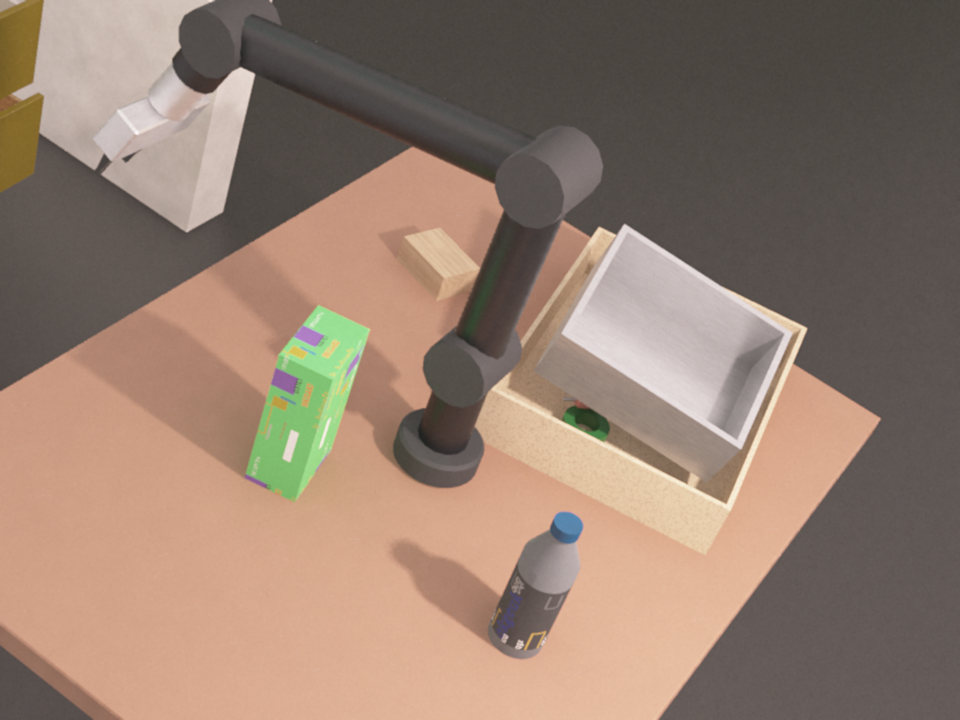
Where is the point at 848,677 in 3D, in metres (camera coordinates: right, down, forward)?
(0.630, 0.543, 2.757)

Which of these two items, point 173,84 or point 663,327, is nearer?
point 173,84

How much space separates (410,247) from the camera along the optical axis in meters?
2.040

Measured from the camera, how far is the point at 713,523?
5.881 ft

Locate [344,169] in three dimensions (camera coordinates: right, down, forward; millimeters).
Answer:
(-290, -408, 3457)

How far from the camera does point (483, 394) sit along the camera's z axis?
1.683 meters

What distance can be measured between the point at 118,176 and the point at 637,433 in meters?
1.652

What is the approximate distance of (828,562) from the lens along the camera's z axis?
2.962 meters

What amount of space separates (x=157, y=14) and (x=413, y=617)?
1656mm

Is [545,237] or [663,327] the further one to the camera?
[663,327]

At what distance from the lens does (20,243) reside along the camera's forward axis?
297.7cm

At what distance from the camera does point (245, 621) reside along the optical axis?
1.564 metres

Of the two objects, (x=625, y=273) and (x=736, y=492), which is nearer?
(x=736, y=492)

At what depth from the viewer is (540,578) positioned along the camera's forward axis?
155.3 centimetres

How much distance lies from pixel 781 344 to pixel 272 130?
72.65 inches

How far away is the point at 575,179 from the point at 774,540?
570 mm

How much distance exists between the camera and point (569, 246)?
86.72 inches
